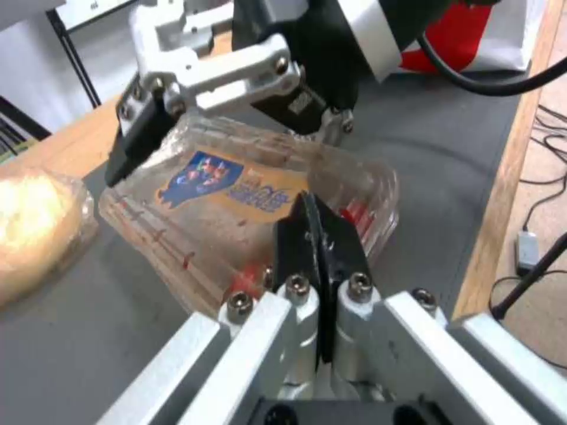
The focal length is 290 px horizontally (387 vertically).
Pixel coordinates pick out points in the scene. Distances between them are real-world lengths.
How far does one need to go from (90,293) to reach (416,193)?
0.232 metres

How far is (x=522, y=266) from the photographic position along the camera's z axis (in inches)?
37.11

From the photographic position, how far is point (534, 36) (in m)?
0.223

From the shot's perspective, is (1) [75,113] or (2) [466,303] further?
(1) [75,113]

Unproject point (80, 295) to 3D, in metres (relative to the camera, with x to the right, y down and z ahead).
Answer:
(-0.147, 0.044, 0.205)

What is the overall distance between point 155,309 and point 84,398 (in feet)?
0.159

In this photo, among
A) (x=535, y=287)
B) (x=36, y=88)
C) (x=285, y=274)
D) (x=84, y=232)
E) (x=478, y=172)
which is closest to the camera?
(x=285, y=274)

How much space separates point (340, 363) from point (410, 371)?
2.9cm

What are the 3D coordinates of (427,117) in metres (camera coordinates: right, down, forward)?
(0.121, -0.061, 0.238)

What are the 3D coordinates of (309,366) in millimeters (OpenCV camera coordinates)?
(9, 38, 95)

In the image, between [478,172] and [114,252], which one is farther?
[114,252]

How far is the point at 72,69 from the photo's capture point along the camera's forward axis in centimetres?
228.5

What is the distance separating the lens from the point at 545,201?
1121 millimetres

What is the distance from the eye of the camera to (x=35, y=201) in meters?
0.223

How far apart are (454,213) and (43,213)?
29.5 cm

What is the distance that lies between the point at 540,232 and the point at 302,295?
133.4cm

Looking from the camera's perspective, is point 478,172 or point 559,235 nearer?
point 478,172

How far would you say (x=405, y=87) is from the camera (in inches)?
10.95

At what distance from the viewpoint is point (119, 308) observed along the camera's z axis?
0.188 m

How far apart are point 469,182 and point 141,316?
0.717 ft

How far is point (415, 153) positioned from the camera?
0.213 metres

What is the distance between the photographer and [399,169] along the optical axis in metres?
0.207

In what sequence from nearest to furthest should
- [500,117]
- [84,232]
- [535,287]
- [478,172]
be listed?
[478,172], [500,117], [84,232], [535,287]
